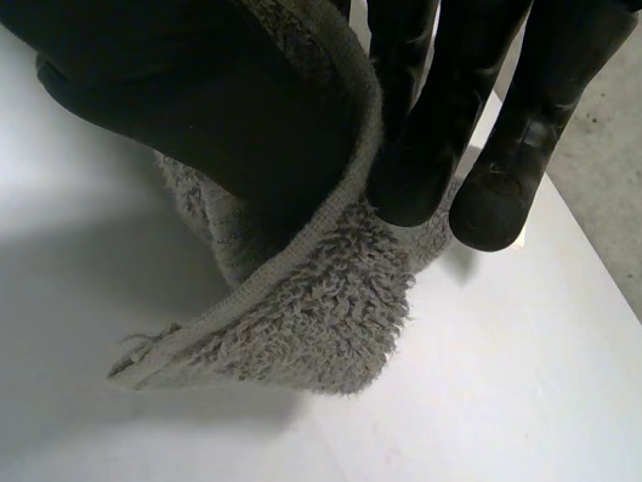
### How far is it from the spot at pixel (20, 91) over to the spot at pixel (192, 242), in millimeters? Leave out the unit.
76

### How far is it from the spot at pixel (614, 193) over to the spot at pixel (628, 321), in millimeters? Leave out the unit.
155

### How far is it from the spot at pixel (635, 88) over to the spot at pixel (387, 383), in millimeters? Leave out the unit.
526

### Check the photo: how much farther is the spot at pixel (567, 221) than the spot at pixel (192, 242), in millimeters? Leave out the unit.
402

